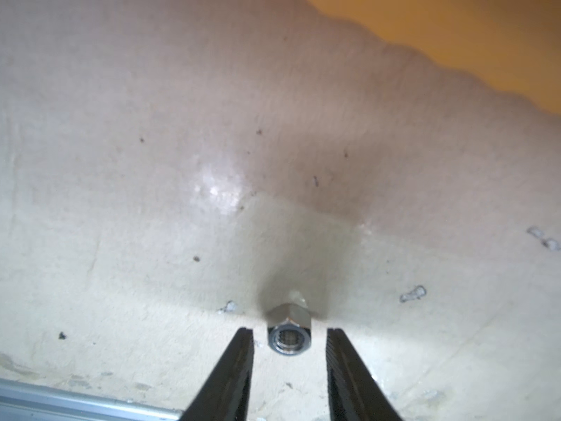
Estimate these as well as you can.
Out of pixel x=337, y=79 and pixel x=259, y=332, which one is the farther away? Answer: Pixel x=259, y=332, by depth.
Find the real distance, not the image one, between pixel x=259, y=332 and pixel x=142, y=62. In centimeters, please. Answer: About 10.7 cm.
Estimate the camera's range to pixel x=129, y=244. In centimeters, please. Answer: Its depth is about 9.9 cm.
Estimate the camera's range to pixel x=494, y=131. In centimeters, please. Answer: Its depth is about 7.2 cm.
